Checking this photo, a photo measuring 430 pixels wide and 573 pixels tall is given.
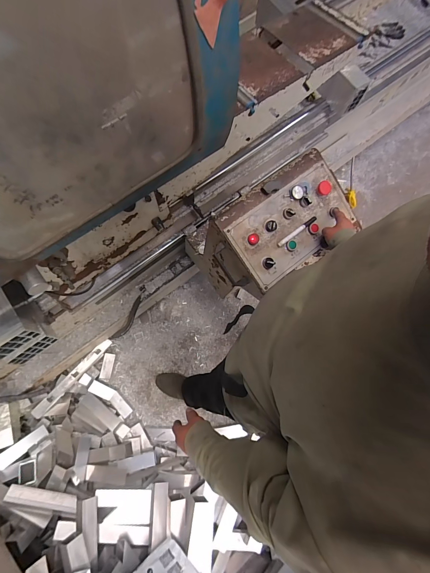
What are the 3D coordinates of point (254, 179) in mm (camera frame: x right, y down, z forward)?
(166, -457, 1183)

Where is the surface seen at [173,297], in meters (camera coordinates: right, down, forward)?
(-0.218, 0.059, 1.481)

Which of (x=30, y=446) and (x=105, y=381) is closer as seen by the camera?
(x=30, y=446)

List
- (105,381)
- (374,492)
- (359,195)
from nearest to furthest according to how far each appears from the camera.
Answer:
(374,492) → (105,381) → (359,195)

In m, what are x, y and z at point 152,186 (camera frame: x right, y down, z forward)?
(-0.119, -0.191, 0.532)

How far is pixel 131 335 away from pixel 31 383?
45.5cm

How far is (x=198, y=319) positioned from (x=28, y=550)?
106.8 cm

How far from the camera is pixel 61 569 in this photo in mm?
905

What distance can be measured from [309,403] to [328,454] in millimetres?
41

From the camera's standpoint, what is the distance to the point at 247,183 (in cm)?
116.7

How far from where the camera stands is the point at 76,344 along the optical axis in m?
1.224

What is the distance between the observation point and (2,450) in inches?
40.78

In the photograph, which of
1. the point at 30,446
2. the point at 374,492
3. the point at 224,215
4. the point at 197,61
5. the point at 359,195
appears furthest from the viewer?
the point at 359,195

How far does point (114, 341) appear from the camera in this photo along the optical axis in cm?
140.4

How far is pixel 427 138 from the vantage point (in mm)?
1836

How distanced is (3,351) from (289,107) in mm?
1080

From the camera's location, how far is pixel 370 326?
0.213 meters

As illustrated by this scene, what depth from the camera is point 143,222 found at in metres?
0.842

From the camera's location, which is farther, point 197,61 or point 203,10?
point 197,61

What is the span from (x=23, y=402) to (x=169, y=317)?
70.5cm

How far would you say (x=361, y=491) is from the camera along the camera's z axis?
18.4cm

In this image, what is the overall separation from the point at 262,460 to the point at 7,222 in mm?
464

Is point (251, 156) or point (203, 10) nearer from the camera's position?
point (203, 10)
